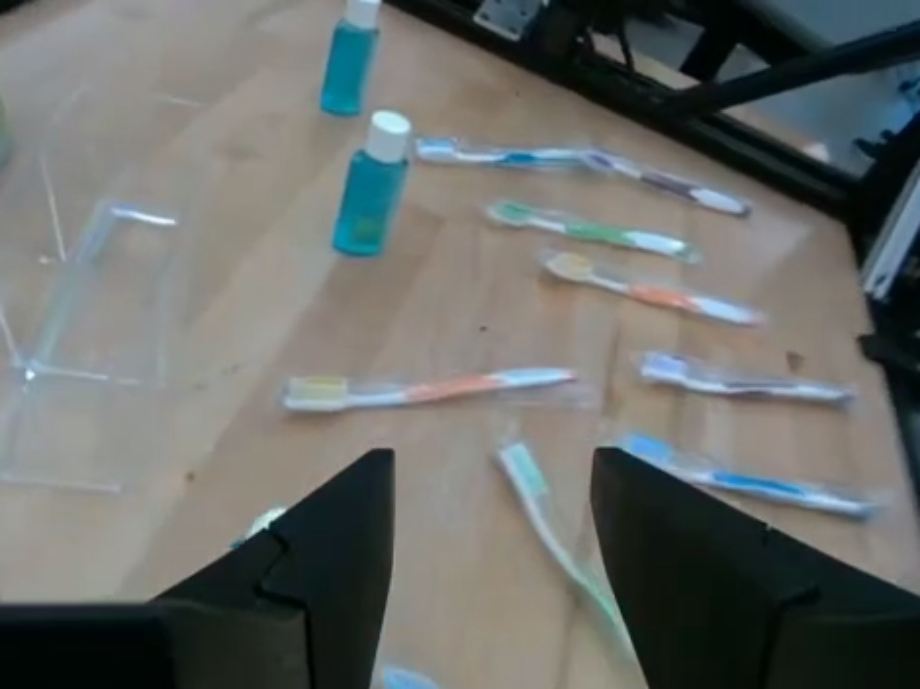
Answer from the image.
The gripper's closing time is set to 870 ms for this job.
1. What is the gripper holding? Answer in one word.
Nothing
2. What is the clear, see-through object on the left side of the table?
It is a clear plastic container.
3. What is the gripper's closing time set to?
The gripper's closing time is set to 870 ms.
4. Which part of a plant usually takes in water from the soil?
The roots usually take in water from the soil.
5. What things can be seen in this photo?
There are several wrapped toothbrushes, two small bottles of blue-green liquid, a clear plastic container, a wooden table and a black gripper.
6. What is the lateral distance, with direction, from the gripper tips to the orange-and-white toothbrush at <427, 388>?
It comes to 0.5 in to the left.
